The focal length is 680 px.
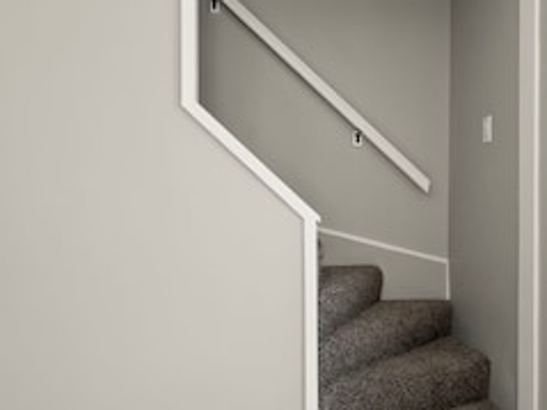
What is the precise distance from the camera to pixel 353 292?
3.05 metres

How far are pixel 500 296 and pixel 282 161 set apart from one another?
52.1 inches

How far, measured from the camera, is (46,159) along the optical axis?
104 inches

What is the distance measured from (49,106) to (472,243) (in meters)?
2.04

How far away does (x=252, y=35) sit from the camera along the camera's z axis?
3678 mm

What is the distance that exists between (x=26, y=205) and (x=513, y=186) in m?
1.96

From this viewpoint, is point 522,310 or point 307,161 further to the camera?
point 307,161

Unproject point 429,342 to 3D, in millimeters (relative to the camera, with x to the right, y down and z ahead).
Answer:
(764, 678, 3368)

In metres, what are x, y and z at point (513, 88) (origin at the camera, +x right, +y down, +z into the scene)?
(0.99, -0.48, 2.85)

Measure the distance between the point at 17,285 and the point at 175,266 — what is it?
0.61 m

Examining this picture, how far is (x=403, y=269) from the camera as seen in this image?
3680 mm

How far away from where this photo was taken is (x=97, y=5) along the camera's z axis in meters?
2.66

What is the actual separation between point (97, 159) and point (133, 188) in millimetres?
182

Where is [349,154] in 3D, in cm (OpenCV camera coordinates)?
(40, -27, 368)

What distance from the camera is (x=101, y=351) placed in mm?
2625

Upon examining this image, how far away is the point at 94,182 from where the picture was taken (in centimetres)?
264

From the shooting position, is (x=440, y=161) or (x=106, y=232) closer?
(x=106, y=232)

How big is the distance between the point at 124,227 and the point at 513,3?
1.84 metres

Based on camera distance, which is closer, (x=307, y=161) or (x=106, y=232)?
(x=106, y=232)

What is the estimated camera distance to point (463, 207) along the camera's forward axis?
3.47 m

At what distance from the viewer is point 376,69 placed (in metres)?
3.69
